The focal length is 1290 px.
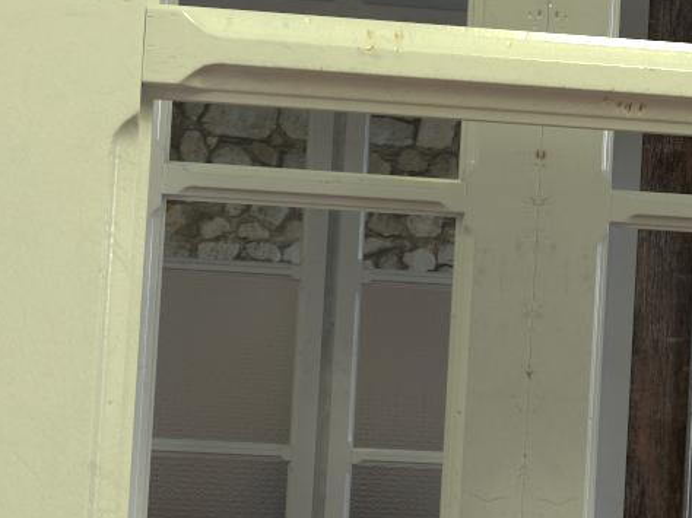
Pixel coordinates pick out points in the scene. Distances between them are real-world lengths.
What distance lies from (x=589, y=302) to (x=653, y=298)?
1651 mm

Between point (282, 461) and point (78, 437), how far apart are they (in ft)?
7.94

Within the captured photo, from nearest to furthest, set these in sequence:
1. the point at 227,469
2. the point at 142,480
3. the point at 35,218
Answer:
the point at 35,218
the point at 142,480
the point at 227,469

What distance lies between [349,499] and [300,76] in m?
2.47

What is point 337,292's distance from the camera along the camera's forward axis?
2.96 m

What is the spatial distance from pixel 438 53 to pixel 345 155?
7.82 ft

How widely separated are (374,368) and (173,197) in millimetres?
1600

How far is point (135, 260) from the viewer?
0.58 m

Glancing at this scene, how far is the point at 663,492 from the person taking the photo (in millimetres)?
3056

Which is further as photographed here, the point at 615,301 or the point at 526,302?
the point at 615,301

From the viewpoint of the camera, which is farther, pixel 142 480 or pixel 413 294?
pixel 413 294

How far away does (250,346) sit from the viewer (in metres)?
2.94

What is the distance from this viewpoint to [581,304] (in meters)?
1.47

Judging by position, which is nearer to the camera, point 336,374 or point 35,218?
point 35,218

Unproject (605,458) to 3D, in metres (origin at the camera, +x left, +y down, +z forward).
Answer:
(-0.60, 0.47, 3.04)

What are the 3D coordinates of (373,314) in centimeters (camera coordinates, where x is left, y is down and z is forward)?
(-6, 13, 298)

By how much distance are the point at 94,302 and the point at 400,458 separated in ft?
8.06

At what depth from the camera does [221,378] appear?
2937mm

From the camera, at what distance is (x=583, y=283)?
1.47 meters

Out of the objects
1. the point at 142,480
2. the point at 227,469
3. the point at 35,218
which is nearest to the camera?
the point at 35,218

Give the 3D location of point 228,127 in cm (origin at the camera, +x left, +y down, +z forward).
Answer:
(27, -30, 294)

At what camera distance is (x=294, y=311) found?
2.96 m

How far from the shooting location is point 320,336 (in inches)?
116
